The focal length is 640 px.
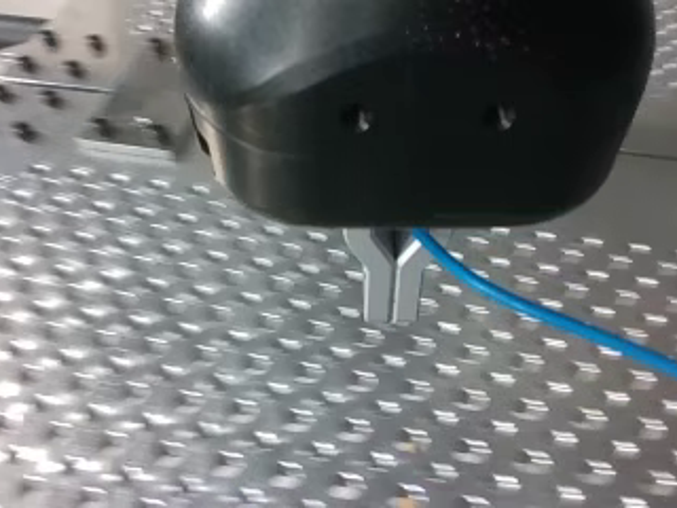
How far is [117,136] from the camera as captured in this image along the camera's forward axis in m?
0.329

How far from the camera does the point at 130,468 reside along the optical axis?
0.696ft

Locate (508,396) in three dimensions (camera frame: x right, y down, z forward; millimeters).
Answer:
(62, 52, 231)

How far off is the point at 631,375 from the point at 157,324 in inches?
7.14

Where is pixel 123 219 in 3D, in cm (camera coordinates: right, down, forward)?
(-9.8, -1.6, 29.4)

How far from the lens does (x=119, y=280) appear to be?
26.9 centimetres

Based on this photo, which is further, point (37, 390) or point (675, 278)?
point (675, 278)

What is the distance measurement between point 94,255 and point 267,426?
115 millimetres

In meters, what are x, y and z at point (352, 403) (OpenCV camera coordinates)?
(0.005, 0.054, 0.229)

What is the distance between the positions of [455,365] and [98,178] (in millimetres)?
192

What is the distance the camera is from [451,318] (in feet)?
0.837

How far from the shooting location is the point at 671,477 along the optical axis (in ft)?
0.689

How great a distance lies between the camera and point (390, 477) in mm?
210

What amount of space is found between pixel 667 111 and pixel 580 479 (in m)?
0.233

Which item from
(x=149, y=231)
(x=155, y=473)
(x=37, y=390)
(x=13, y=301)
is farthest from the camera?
(x=149, y=231)

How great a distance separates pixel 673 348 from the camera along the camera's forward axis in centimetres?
24.6

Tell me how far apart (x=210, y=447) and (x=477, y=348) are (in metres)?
0.105

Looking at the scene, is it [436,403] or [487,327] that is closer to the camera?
[436,403]

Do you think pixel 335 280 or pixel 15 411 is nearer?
pixel 15 411

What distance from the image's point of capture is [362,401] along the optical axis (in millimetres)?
229

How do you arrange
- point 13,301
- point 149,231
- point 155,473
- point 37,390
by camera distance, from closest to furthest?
point 155,473
point 37,390
point 13,301
point 149,231

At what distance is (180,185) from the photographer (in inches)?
12.20

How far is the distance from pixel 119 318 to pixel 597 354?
0.186 metres
